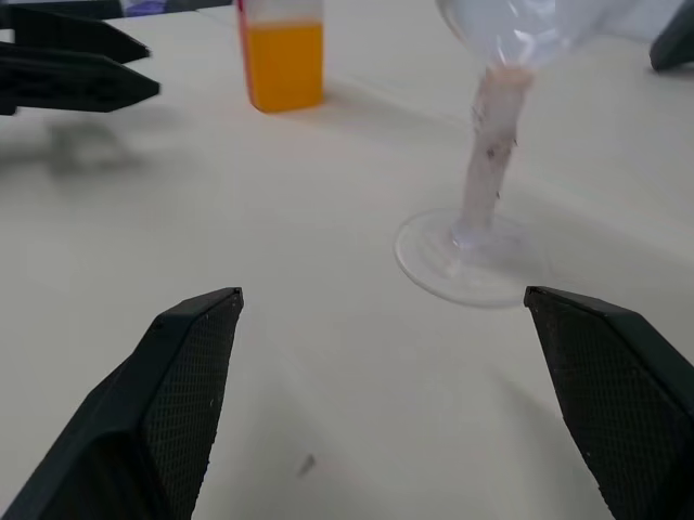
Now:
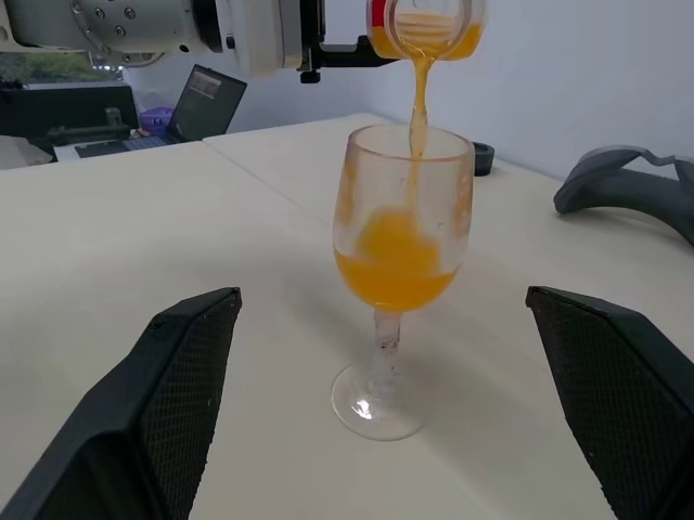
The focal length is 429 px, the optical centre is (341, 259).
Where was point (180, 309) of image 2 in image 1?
on the gripper
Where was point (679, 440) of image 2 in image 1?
on the gripper
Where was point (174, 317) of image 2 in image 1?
on the gripper
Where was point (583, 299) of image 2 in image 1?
on the gripper
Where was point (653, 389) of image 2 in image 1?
on the gripper
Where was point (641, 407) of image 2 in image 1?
on the gripper
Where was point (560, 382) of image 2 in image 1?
on the gripper
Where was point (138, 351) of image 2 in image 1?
on the gripper
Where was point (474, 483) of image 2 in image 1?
hidden
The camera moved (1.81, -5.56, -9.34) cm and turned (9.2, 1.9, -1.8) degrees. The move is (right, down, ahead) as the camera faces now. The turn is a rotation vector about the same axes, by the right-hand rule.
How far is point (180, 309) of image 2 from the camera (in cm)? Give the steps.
In image 1: it moves with the camera, so can't triangulate
Depth by eye ≈ 8.0 cm
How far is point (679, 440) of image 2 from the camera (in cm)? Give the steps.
In image 1: it moves with the camera, so can't triangulate
Depth by eye ≈ 5.8 cm
